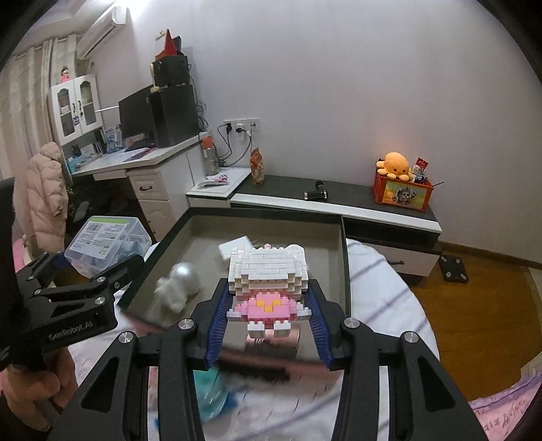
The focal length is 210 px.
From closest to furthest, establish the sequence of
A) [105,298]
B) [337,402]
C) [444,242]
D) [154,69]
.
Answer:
[105,298], [337,402], [154,69], [444,242]

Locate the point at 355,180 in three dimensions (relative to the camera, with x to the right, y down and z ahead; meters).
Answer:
(0.559, -0.326, 1.209)

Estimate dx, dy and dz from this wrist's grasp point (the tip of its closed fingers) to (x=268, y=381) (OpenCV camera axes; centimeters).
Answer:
(0.1, 12.7, 6.0)

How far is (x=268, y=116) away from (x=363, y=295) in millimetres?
1195

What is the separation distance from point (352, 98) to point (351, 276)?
1.080 metres

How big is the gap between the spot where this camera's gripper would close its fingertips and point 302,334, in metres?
0.140

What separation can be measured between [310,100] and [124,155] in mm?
1336

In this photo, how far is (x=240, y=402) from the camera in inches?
6.66

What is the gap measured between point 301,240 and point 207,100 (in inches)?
51.05

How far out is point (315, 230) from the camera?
348 millimetres

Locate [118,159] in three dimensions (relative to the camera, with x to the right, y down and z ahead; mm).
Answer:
(-1064, -525, 1156)

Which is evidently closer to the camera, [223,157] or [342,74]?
[342,74]

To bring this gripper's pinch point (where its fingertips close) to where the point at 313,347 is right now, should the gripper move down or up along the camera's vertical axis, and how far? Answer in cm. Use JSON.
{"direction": "down", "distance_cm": 9.8}

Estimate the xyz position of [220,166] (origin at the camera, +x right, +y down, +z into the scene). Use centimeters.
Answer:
(-34.1, -48.2, 144.3)

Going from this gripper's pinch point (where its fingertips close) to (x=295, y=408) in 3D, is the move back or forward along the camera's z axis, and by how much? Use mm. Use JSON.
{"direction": "forward", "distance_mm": 31}

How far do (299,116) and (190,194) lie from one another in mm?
805

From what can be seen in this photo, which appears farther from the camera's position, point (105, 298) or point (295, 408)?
point (295, 408)

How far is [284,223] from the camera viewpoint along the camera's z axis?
356 millimetres

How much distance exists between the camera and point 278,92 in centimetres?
102.6

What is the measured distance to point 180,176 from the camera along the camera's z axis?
1.136 m

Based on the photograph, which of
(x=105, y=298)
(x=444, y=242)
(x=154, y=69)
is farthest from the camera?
(x=444, y=242)

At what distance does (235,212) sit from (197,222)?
8.6cm

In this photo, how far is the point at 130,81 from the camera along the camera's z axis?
117.8cm

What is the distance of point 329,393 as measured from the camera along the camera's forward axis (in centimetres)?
16.8

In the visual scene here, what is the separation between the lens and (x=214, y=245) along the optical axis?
372 mm

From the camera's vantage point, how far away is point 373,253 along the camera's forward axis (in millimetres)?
328

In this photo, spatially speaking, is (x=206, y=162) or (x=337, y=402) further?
(x=206, y=162)
